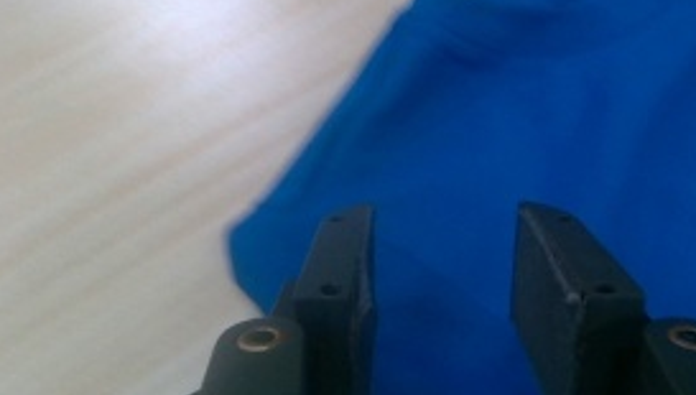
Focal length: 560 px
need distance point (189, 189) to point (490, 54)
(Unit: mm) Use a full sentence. The vector from point (189, 189) to point (490, 54) has a length of 108 millimeters.
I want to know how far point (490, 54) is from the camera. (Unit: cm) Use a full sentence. Looking through the camera, point (490, 54) is about 18.6 centimeters away.
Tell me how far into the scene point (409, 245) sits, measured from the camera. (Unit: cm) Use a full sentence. The camera is separated from point (409, 245) by 15.1 centimeters.
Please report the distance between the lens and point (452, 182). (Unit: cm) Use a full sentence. The distance from the camera to point (452, 182) is 16.2 centimeters.
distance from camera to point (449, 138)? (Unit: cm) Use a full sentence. From the lens, point (449, 138) is about 17.1 centimeters away.
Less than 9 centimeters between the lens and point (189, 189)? no
